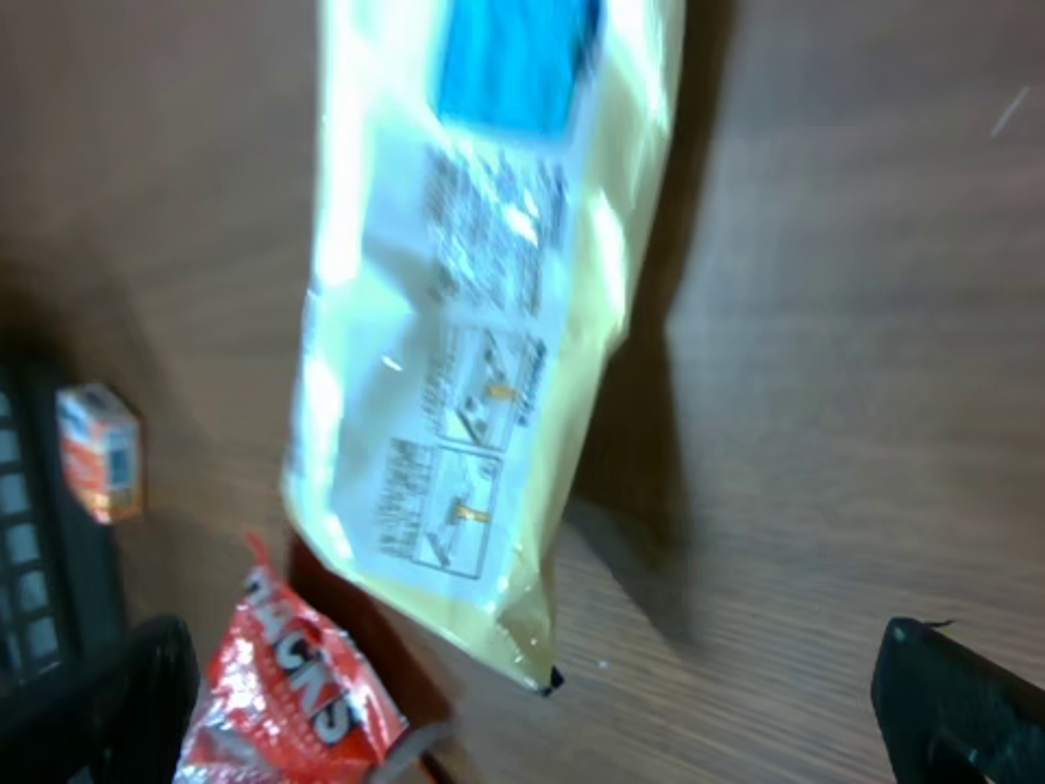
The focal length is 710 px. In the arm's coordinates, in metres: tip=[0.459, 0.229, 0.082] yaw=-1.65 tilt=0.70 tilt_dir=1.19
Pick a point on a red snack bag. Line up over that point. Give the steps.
Red snack bag: at (297, 721)
Where the gripper would land: (789, 467)
Offset right in the image ≈ -0.181 m
Offset up in the image ≈ -0.146 m
Image right, in the arm's axes = (cos(yaw), sin(yaw)) = (cos(-1.65), sin(-1.65)) = (-0.079, -0.997)
Image up, in the arm's axes = (-sin(yaw), cos(yaw)) = (0.997, -0.079)
Move = offset right * image right + offset up * image up = -0.181 * (-0.079, -0.997) + (-0.146) * (0.997, -0.079) = (-0.131, 0.192) m
Target = tip + move = (0.459, 0.229) + (-0.131, 0.192) = (0.328, 0.421) m
Length of the move = sqrt((-0.131)^2 + 0.192^2) = 0.232 m
Lined up before the move (within 0.02 m)? 0.232 >= 0.02, so no
